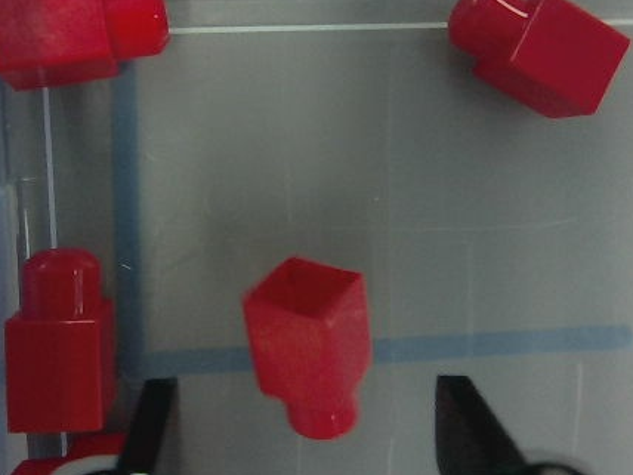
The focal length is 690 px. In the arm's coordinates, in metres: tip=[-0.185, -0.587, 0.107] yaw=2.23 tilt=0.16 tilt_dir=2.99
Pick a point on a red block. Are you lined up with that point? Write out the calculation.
Red block: pixel (306, 348)
Going straight down, the gripper lands at: (269, 341)
Gap right in the image: about 0.011 m
Gap up in the image: about -0.001 m
Image right, in the arm's axes = (cos(yaw), sin(yaw)) = (cos(2.23), sin(2.23)) = (-0.612, 0.790)
Image up, in the arm's axes = (-sin(yaw), cos(yaw)) = (-0.790, -0.612)
Move = gap right * image right + gap up * image up = 0.011 * (-0.612, 0.790) + (-0.001) * (-0.790, -0.612) = (-0.006, 0.009) m
New position = tip + move = (-0.185, -0.587) + (-0.006, 0.009) = (-0.191, -0.578) m
Length of the move = sqrt((-0.006)^2 + 0.009^2) = 0.011 m
Lined up (within 0.02 m)? 0.011 < 0.02, so yes
